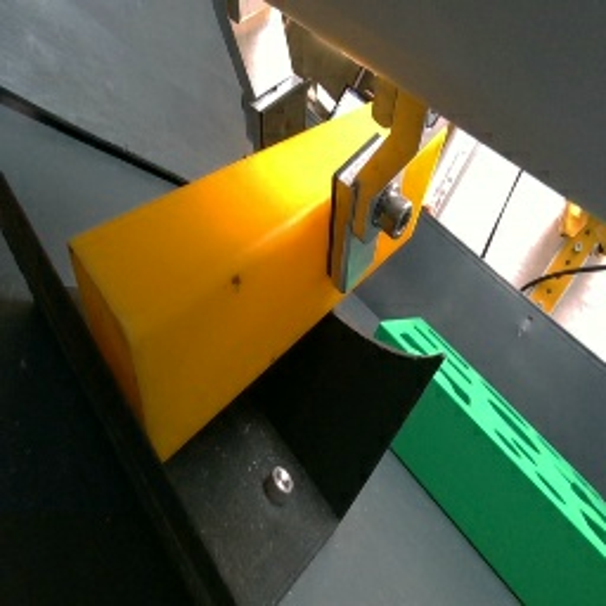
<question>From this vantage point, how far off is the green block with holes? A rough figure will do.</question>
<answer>Roughly 227 mm.</answer>
